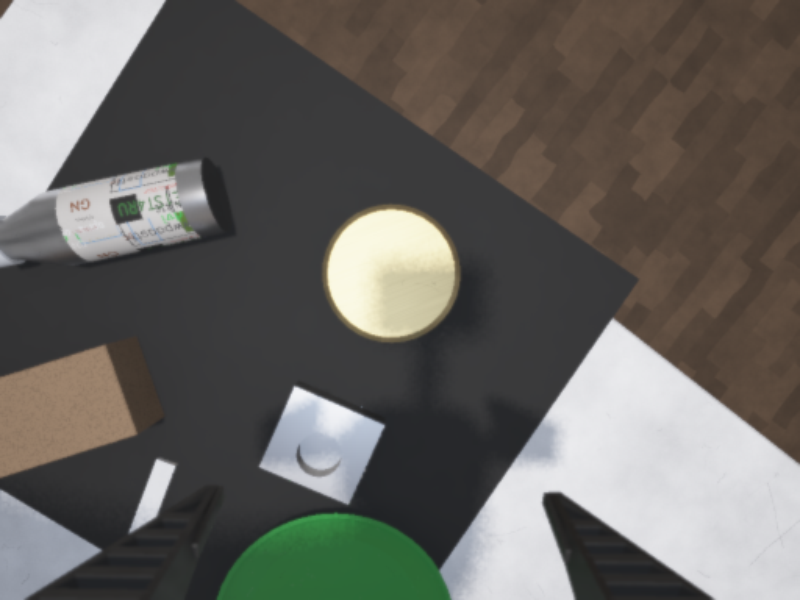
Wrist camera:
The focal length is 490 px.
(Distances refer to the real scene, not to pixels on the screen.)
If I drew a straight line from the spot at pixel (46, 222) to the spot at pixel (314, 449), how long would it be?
roughly 8 inches
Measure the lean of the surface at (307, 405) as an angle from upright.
roughly 90°
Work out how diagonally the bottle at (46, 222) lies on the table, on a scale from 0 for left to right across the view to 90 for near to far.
roughly 12°
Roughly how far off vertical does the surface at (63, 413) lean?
roughly 90°
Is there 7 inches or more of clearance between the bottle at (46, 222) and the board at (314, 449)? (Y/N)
N
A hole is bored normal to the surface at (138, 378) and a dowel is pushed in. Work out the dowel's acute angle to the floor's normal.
roughly 90°
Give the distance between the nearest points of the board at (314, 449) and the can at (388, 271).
roughly 2 inches
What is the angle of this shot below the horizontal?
roughly 86°
